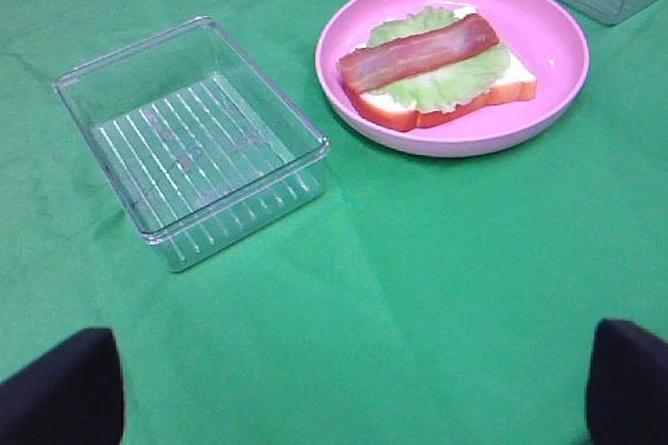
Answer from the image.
forward gripper travel left to the reddish bacon strip at (369, 68) (cm):
41.2
the reddish bacon strip at (369, 68) side-to-side offset from the gripper axis (cm; positive means right):
1.9
